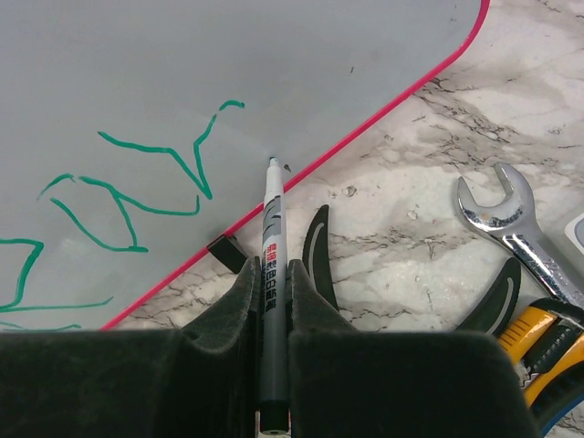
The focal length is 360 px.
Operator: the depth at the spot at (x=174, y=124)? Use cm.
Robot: Approximately 14.9 centimetres.
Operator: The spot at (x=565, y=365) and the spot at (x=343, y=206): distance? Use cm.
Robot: 14.5 centimetres or so.
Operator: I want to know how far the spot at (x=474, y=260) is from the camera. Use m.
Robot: Around 0.215 metres.
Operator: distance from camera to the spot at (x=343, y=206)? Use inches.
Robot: 9.1 inches.
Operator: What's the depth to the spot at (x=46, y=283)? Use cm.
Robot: It's 17.5 centimetres away.
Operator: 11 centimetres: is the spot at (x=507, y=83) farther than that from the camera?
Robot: Yes
